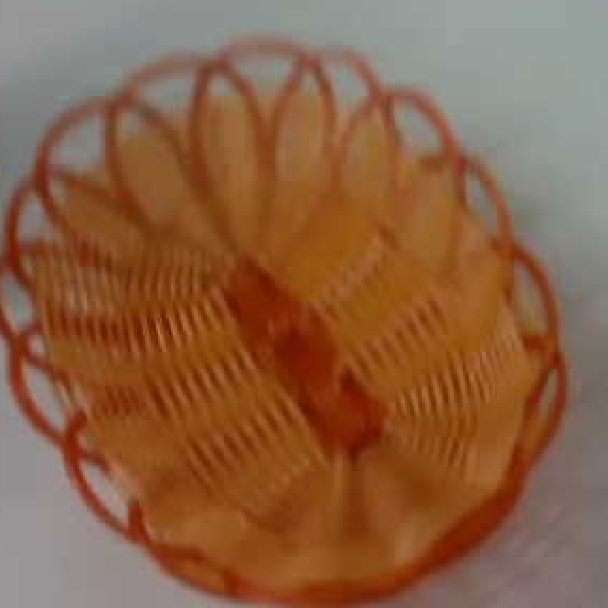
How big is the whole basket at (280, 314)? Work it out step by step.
Real size ~ 13.5 cm
Edges: (62, 449), (500, 196)
Size in pixels = sqrt((500 - 62)**2 + (449 - 196)**2) = 506 px
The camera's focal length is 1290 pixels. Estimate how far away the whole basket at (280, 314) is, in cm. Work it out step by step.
Depth = focal length * real size / size in pixels = 1290 * 13.5 / 506 = 34.4 cm
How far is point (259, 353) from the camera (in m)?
0.348
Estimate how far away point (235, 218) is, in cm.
37.5
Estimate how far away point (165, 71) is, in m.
0.378
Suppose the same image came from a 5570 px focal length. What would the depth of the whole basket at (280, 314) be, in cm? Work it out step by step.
Depth = focal length * real size / size in pixels = 5570 * 13.5 / 506 = 148.6 cm
